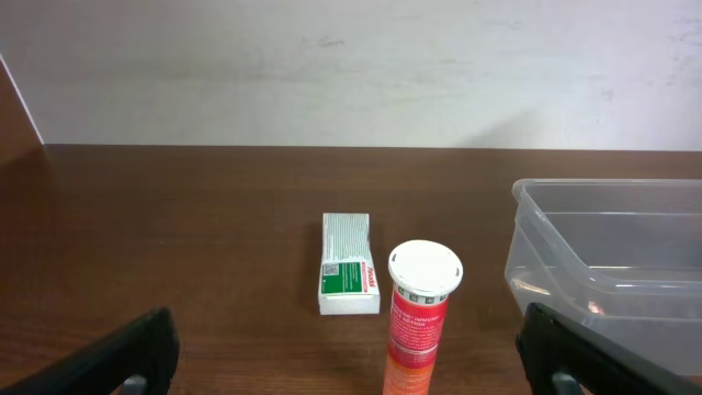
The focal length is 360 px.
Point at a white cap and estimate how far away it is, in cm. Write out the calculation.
Location: (425, 264)
Opposite edges: (389, 256), (460, 280)
Size in the image = √((460 − 389)² + (280 − 256)²) = 75 px
Physical size ≈ 3.3 cm
Depth = focal length × physical size ÷ size in the image = 360 × 3.3 ÷ 75 = 15.8 cm
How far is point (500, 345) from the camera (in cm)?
28.4
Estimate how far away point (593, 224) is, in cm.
32.7
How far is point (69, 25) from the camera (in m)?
0.53
